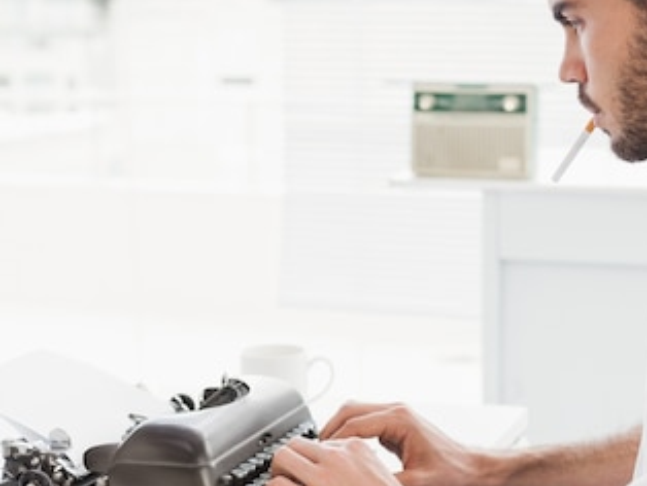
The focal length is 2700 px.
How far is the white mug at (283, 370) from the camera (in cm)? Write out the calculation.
Edge pixels: (243, 350), (332, 385)
Actual size ≈ 9.3 cm
Apparent size = √((332 − 243)² + (385 − 350)²) = 96 px
Depth = focal length × actual size / apparent size = 2700 × 9.3 / 96 = 261.6 cm
